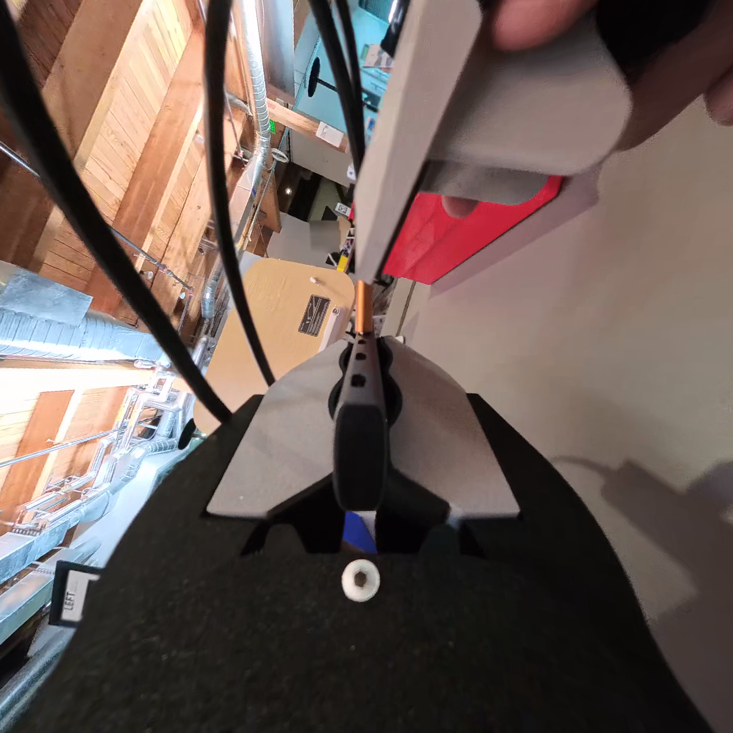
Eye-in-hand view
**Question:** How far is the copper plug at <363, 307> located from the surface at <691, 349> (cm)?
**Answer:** ~14.1 centimetres

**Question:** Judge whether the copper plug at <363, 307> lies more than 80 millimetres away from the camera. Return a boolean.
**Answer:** true

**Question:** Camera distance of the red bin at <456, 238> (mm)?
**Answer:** ~350 millimetres

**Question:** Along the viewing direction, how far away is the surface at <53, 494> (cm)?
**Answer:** ~353.3 centimetres

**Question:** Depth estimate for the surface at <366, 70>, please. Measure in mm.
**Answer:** ~4894 millimetres

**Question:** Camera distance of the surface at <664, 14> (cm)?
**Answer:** ~7.1 centimetres

